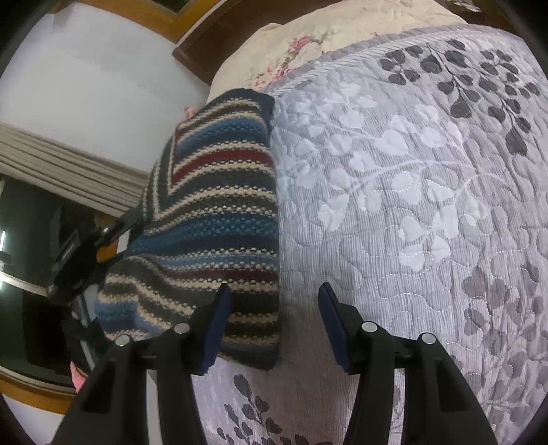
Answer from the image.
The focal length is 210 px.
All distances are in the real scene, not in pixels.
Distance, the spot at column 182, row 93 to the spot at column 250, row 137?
around 1984 mm

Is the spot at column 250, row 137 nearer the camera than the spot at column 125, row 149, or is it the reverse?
the spot at column 250, row 137

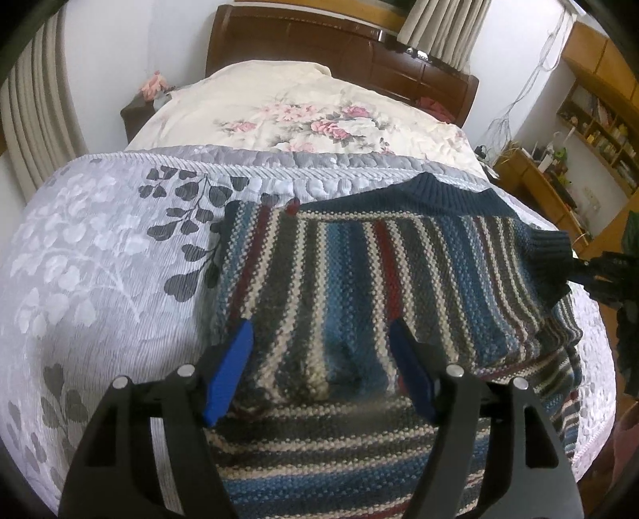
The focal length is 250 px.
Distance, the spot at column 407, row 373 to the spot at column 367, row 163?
around 259 mm

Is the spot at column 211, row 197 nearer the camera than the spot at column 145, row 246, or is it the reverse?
the spot at column 145, row 246

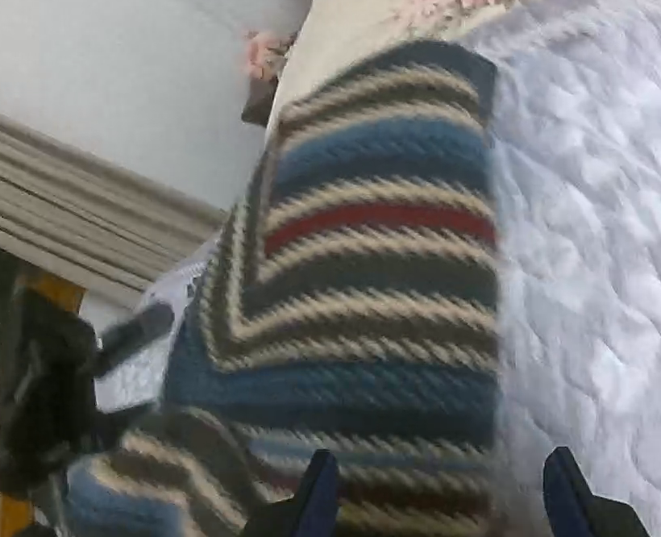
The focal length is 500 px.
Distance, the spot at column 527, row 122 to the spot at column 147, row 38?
around 1888 mm

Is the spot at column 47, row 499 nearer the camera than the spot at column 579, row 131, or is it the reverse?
the spot at column 579, row 131

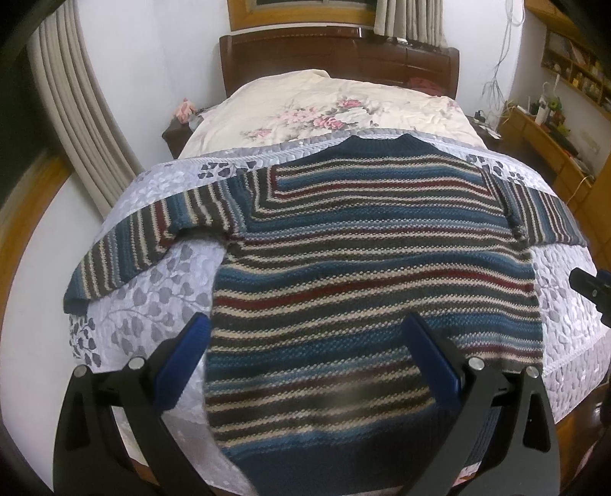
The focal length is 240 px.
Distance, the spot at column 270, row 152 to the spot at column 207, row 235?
around 244 mm

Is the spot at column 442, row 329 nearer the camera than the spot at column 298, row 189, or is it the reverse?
the spot at column 442, row 329

